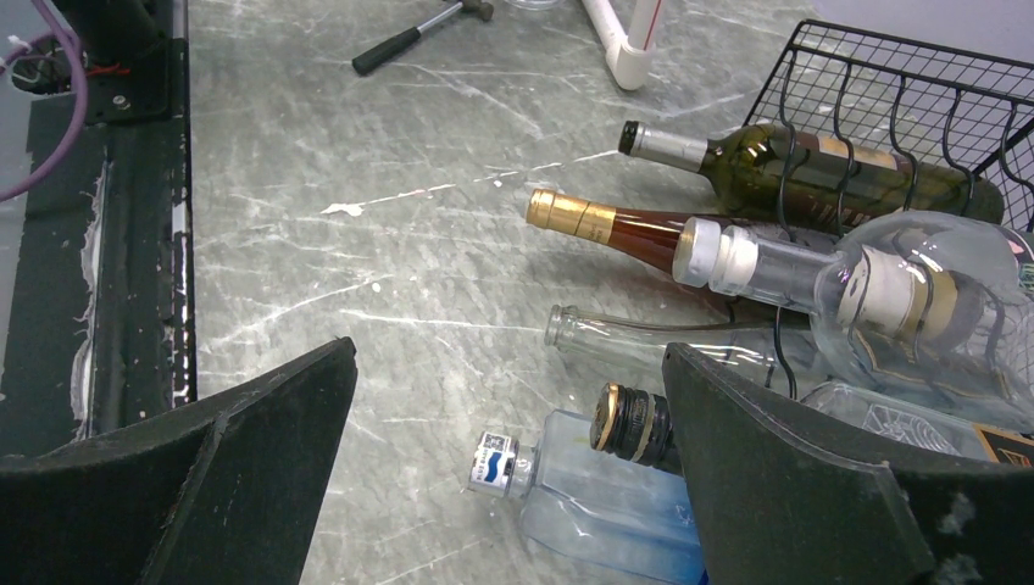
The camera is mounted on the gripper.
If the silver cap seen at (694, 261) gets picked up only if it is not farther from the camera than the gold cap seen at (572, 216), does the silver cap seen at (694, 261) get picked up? yes
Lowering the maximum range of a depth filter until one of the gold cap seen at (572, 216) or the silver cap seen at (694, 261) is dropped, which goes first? the gold cap
